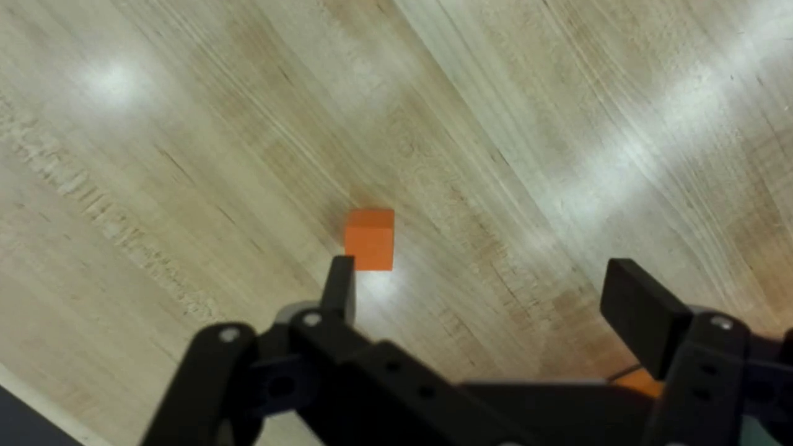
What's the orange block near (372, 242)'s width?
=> 1.0 inches
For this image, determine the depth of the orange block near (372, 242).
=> 9.3 inches
